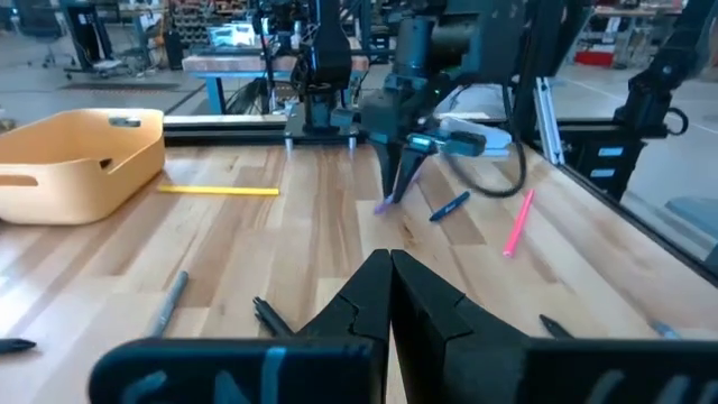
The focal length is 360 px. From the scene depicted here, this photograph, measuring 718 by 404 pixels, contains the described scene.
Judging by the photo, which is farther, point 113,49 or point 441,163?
point 113,49

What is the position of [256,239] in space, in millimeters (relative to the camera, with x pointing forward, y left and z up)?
(386, 112, -37)

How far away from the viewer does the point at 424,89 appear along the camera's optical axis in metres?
0.37

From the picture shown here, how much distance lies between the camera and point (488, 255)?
0.37 meters

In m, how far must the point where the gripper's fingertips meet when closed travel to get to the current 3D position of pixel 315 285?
0.23

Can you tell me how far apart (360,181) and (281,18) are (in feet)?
4.03

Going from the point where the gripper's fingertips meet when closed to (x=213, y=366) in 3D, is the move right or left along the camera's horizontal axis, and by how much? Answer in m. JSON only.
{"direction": "left", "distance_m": 0.024}

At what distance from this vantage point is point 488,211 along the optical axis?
0.44 m

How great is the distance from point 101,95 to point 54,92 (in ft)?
1.91

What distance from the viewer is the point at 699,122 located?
11.655ft

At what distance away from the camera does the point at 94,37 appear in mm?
4336

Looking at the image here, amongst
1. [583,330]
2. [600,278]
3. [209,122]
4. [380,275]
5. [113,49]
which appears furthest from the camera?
[113,49]

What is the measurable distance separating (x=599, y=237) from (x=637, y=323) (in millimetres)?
128

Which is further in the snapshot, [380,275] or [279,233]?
[279,233]

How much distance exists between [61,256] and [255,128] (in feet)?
1.20

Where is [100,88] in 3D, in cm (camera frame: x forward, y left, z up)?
(397.4, 288.5, 129.3)

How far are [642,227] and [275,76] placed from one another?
138.9cm

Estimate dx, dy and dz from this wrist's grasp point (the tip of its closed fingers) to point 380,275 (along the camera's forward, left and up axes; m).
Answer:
(-0.024, 0.006, 0.003)

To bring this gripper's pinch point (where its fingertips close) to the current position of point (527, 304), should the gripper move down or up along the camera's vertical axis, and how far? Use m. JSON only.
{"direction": "down", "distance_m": 0.066}

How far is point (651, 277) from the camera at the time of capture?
1.115 feet

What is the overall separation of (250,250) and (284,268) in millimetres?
47

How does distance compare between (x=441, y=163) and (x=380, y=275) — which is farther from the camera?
(x=441, y=163)

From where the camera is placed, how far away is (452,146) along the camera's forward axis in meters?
0.41

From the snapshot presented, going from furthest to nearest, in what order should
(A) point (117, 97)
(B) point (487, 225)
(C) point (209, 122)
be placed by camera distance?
(A) point (117, 97) → (C) point (209, 122) → (B) point (487, 225)

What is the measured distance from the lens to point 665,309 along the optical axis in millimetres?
306

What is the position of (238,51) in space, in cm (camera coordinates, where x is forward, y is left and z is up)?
(161.9, 55.1, 69.0)

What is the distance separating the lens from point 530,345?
3.6 cm
